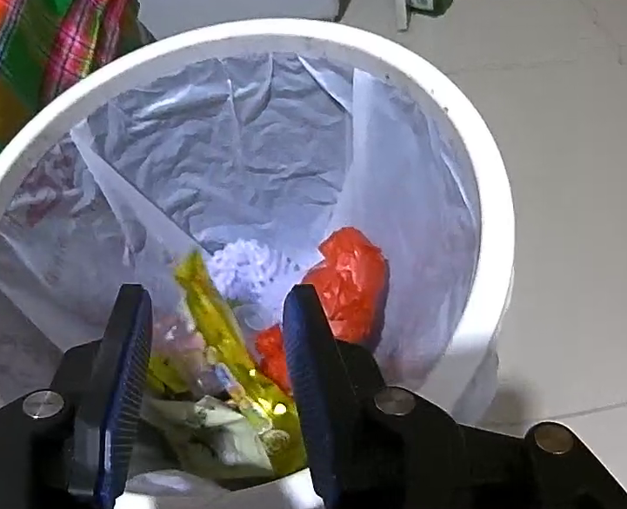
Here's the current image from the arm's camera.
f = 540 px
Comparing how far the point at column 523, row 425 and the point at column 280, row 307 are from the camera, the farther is the point at column 523, row 425.
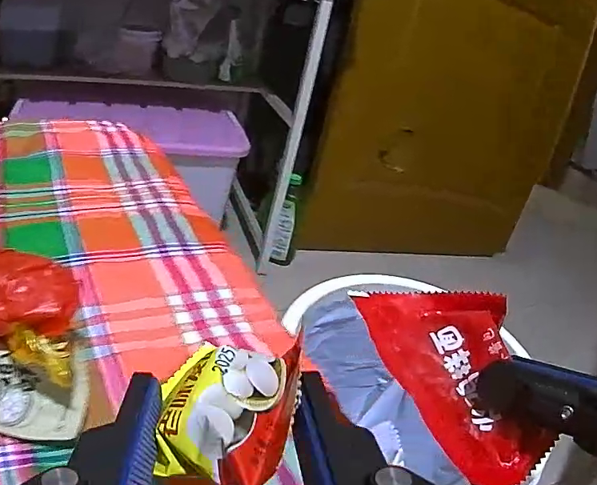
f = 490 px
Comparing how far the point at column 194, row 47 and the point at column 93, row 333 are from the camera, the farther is the point at column 194, row 47.
